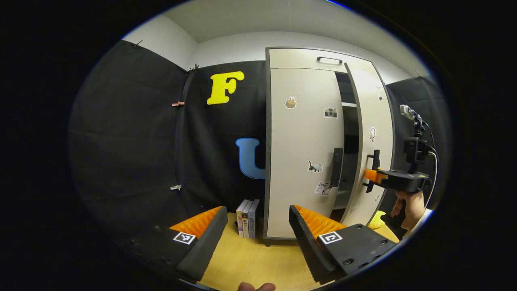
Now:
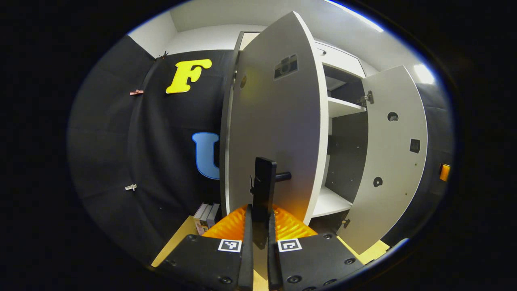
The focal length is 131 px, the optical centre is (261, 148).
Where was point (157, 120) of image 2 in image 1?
[201, 128]
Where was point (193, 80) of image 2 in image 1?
[230, 91]
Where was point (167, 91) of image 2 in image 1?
[208, 102]
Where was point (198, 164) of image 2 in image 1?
[241, 166]
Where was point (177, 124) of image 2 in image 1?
[221, 131]
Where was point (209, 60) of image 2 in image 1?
[241, 72]
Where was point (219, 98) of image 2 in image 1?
[257, 107]
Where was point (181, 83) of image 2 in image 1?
[219, 94]
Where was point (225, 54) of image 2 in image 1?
[255, 65]
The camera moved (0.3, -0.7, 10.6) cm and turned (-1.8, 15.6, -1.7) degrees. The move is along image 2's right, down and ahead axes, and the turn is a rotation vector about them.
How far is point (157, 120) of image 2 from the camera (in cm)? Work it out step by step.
Match in image 1: (201, 128)
Lens distortion: too large to triangulate
Estimated depth ≈ 59.9 cm
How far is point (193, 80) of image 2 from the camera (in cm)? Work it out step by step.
Match in image 1: (230, 91)
Lens distortion: too large to triangulate
Estimated depth ≈ 63.7 cm
